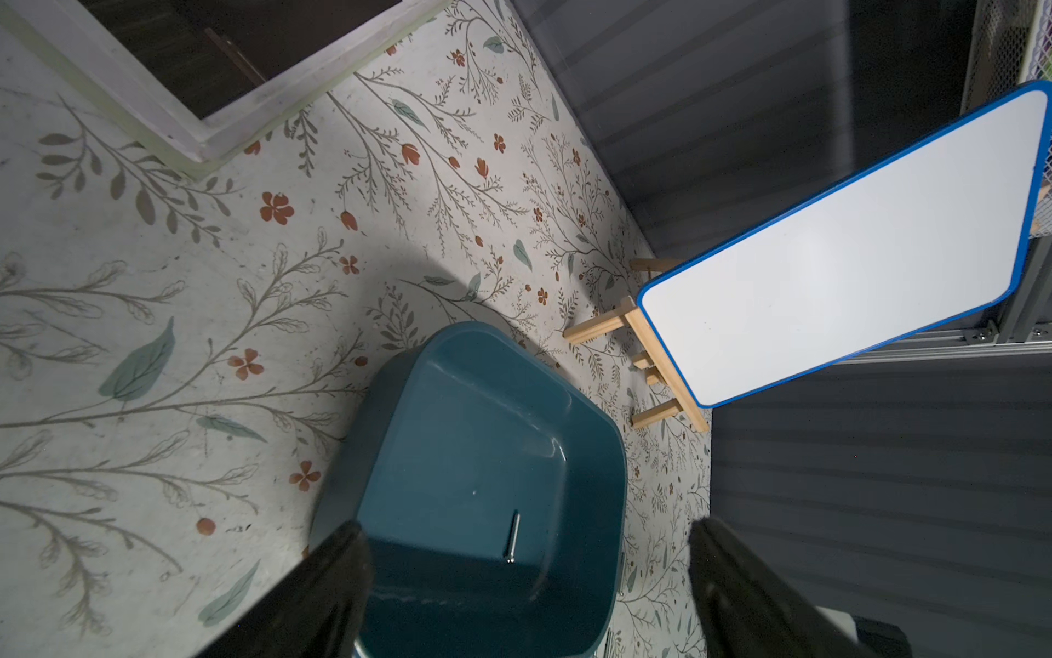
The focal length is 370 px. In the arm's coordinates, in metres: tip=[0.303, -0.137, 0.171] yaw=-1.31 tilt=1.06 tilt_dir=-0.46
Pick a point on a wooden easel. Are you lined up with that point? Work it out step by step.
Wooden easel: pixel (652, 359)
Going straight down, the gripper lands at: (296, 482)
Gap right in the image ≈ 0.285 m
Gap up in the image ≈ 0.086 m
Image right, in the arm's axes = (cos(yaw), sin(yaw)) = (cos(-1.31), sin(-1.31)) = (0.258, -0.966)
Image up, in the arm's axes = (-sin(yaw), cos(yaw)) = (0.966, 0.258)
Move = gap right × image right + gap up × image up = 0.285 × (0.258, -0.966) + 0.086 × (0.966, 0.258) = (0.157, -0.253) m
Goal = tip + move = (0.303, -0.137) + (0.157, -0.253) = (0.460, -0.390) m
Length of the move = √(0.157² + (-0.253)²) = 0.298 m
Lined up (within 0.02 m)? 0.298 ≥ 0.02, so no
